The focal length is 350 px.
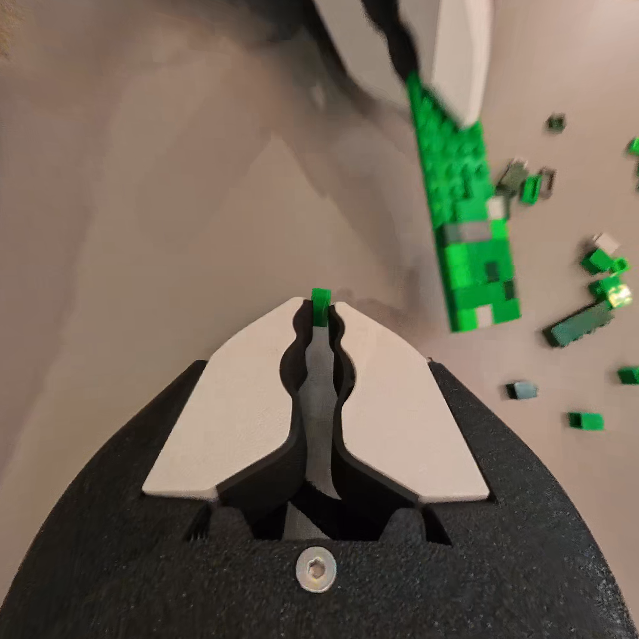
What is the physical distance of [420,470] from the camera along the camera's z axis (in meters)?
0.066

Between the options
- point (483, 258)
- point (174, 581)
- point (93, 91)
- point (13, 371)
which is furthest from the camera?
point (93, 91)

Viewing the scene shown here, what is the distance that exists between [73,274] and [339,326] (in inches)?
6.17

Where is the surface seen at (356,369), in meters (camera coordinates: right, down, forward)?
(0.010, 0.014, 0.092)

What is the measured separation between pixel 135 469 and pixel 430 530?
0.056 m

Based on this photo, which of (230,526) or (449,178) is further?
(449,178)

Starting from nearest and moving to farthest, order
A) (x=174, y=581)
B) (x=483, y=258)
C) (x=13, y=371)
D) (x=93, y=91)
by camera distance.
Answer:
(x=174, y=581), (x=483, y=258), (x=13, y=371), (x=93, y=91)

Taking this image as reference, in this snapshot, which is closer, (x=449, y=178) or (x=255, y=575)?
(x=255, y=575)

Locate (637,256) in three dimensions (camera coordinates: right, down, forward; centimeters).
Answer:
(17.2, -3.3, 18.7)

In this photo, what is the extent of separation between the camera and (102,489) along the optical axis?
2.46 inches

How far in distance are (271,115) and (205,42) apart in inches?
2.49

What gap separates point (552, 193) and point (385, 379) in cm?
17.3

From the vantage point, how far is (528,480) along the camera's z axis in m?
0.064

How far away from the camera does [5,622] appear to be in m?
0.046

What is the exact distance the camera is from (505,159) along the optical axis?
19.9cm

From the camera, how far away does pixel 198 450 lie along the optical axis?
70 millimetres

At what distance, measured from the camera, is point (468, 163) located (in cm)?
13.5

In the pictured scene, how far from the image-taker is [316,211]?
19.2 cm

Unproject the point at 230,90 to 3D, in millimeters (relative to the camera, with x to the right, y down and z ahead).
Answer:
(-52, -132, 207)

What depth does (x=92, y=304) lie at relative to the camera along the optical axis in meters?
0.181

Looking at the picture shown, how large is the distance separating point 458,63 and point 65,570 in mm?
166

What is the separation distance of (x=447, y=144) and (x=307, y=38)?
14.3 centimetres
